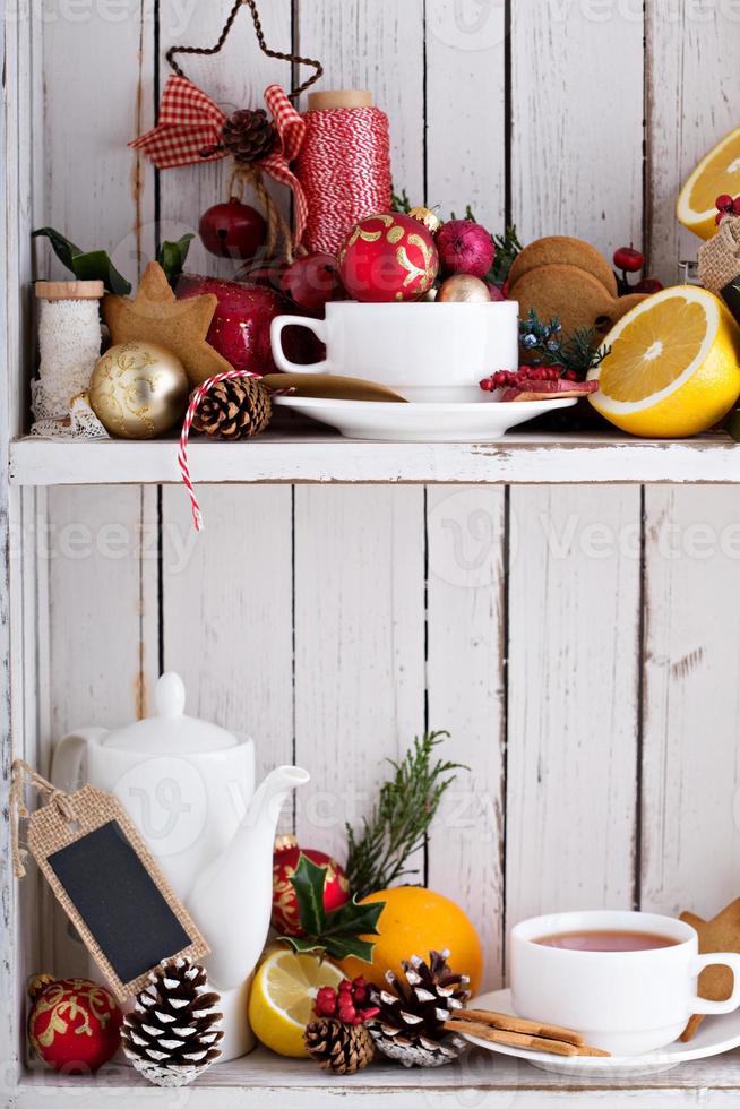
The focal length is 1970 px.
Can you estimate how long the white plate near 422,417 is in meters?
0.150 meters
How long is the burlap tag near 72,830 in actual size in meters?
0.140 meters
How far does the white teacup near 412,344 extend at its longest in meters?
0.123 meters
